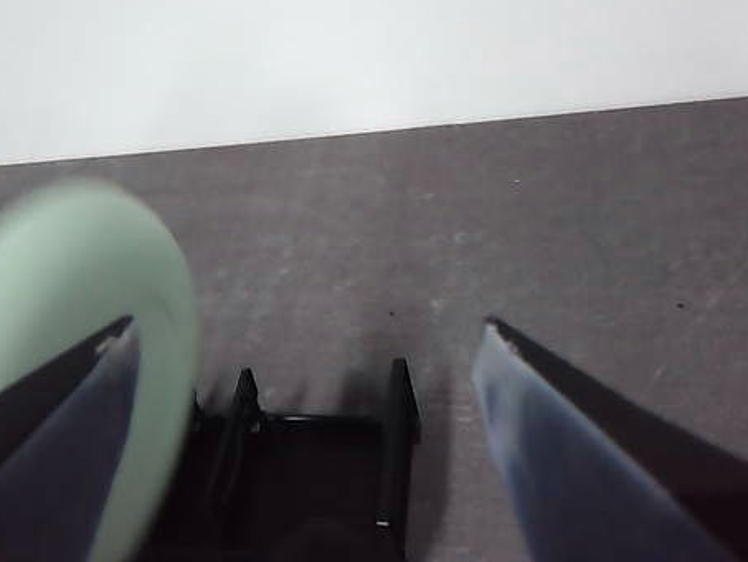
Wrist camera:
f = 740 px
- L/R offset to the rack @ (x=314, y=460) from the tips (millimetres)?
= 4 right
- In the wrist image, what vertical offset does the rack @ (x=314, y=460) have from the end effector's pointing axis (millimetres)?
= 304 down
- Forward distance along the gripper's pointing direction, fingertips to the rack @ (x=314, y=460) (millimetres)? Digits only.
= 317
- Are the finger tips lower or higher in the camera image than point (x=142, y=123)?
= lower
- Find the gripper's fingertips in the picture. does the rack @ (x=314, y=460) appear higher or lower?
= lower
